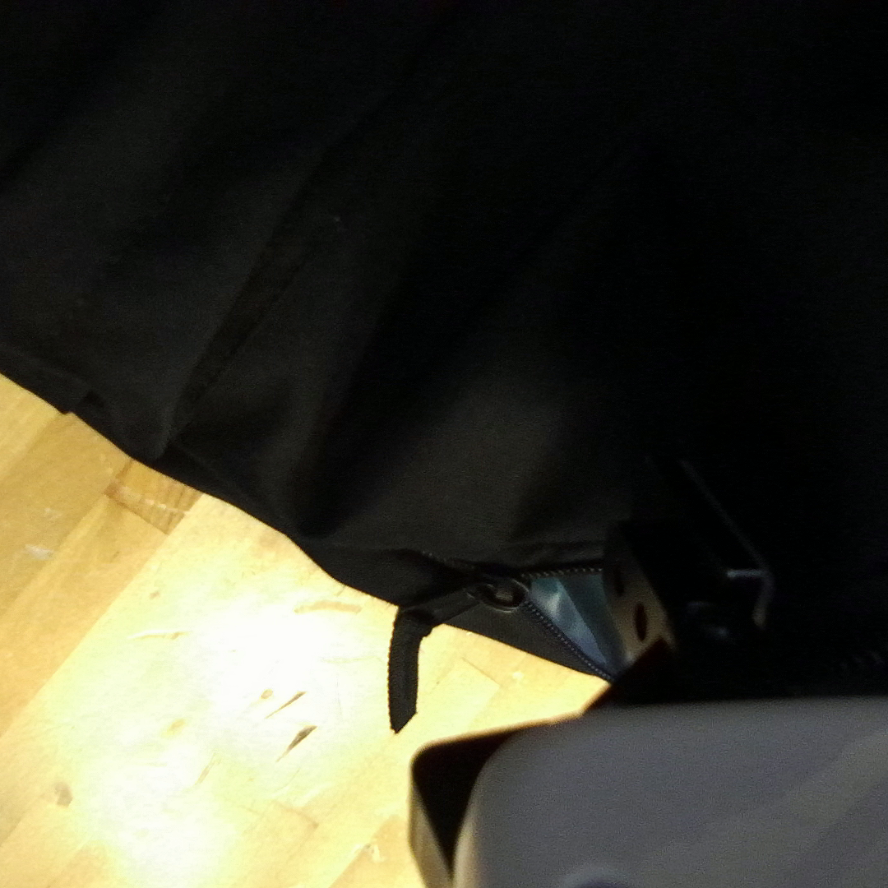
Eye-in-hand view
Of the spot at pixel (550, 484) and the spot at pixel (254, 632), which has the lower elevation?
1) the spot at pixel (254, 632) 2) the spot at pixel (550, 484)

1

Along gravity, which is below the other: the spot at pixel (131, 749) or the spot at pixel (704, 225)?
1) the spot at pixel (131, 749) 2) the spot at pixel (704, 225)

1

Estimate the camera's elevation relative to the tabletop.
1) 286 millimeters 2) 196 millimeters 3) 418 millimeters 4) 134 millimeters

1

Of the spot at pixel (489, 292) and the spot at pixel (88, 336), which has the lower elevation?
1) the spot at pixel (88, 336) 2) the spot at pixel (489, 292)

1

